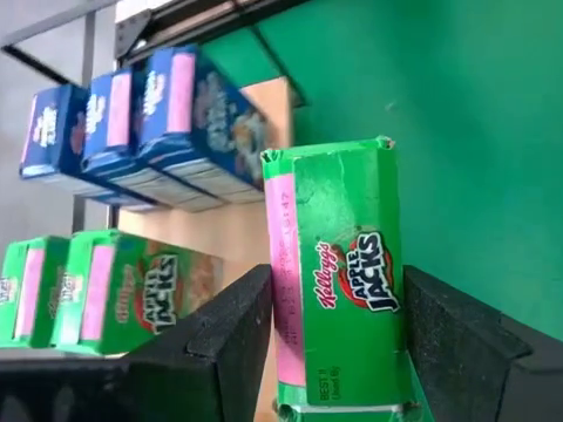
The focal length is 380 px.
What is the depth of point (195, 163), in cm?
25.1
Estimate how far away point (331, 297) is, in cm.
10.2
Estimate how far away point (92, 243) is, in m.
0.230
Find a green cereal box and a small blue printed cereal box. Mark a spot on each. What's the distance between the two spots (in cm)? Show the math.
Green cereal box: pixel (35, 257), depth ≈ 25.0 cm
Small blue printed cereal box: pixel (112, 163), depth ≈ 25.0 cm
Offset across the image ≈ 8.1 cm
Depth offset = 25.0 − 25.0 = 0.0 cm
Total distance = √(offset across the image² + depth offset²) = √(8.1² + 0.0²) = 8.1 cm
